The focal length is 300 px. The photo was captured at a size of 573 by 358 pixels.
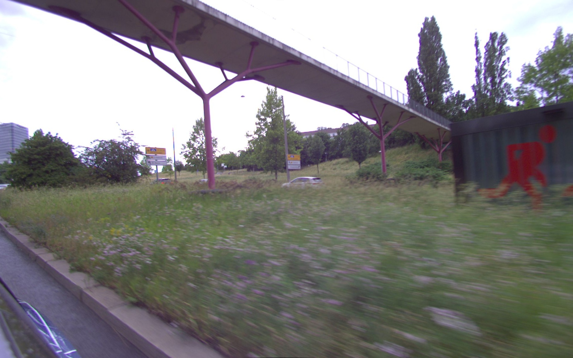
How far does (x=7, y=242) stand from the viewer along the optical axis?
25.9 ft

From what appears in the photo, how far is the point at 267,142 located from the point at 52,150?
22.5 metres

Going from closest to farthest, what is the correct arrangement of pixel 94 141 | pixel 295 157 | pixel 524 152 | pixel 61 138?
pixel 524 152
pixel 61 138
pixel 94 141
pixel 295 157

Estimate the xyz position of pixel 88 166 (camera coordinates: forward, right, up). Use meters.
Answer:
(25.76, -16.72, 0.94)

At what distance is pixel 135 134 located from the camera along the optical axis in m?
26.0

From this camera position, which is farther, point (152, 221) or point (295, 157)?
point (295, 157)

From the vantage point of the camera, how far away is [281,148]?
38.5 meters

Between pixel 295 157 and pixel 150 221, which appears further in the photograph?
pixel 295 157

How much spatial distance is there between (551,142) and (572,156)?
0.50 m

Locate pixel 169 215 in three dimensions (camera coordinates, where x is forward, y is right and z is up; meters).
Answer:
(7.09, -2.67, -0.87)

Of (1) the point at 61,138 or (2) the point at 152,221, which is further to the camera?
(1) the point at 61,138

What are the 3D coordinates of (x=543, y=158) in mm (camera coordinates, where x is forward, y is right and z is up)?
(7186, 6316, 458)

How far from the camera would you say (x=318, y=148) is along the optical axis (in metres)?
56.8

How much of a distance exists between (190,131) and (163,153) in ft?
83.2

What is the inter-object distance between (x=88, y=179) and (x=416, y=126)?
34652 millimetres

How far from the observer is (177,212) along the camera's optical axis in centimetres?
807

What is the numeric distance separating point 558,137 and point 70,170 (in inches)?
1165

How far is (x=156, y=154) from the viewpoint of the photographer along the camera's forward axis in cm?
3008

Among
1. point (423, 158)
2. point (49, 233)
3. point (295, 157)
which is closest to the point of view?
point (49, 233)

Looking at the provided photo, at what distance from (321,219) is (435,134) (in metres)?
42.1

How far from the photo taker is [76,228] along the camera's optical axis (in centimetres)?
704

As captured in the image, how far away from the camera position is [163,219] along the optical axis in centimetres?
751

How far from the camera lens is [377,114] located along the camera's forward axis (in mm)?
25829
